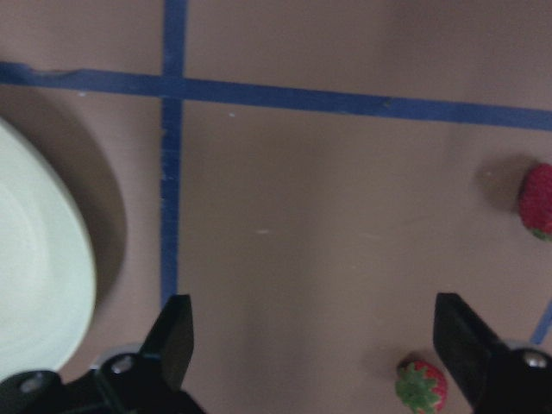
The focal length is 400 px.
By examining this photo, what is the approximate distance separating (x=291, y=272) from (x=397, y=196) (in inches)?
2.86

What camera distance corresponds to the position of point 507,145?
0.665ft

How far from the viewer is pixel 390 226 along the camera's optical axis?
0.220m

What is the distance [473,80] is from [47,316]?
0.817 ft

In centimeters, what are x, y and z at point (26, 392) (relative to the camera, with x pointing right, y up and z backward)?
(-5.7, -4.2, -8.9)

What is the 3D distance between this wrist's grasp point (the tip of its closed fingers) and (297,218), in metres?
0.065

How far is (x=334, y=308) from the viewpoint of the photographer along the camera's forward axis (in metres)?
0.244

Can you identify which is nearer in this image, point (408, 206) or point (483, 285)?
point (408, 206)

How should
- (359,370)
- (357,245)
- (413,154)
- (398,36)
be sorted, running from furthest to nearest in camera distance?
1. (359,370)
2. (357,245)
3. (413,154)
4. (398,36)

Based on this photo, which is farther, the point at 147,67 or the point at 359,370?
the point at 359,370

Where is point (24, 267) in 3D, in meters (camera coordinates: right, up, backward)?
(-0.135, -0.032, -0.211)

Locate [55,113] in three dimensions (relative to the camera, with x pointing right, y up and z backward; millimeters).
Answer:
(-104, 42, -184)

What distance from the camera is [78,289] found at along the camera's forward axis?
20.7 cm

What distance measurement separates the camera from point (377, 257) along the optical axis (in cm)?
22.9

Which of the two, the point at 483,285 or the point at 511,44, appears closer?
the point at 511,44

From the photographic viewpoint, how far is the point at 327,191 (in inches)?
8.23

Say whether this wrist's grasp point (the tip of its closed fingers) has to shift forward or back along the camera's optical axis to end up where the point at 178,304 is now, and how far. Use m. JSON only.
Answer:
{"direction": "back", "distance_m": 0.024}

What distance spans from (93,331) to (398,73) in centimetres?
22.3

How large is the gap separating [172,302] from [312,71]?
0.116m

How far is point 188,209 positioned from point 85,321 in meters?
0.080

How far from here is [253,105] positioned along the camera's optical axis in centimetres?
18.8

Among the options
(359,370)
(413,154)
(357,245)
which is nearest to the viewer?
(413,154)

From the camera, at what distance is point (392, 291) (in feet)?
0.791

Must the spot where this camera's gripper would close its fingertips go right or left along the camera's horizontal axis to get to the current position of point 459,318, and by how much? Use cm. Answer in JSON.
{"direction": "right", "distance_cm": 4.2}

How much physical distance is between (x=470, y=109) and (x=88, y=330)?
24.5cm

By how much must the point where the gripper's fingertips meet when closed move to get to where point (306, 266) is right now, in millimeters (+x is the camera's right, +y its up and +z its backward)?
(2, 4, -70)

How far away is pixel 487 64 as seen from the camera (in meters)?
0.184
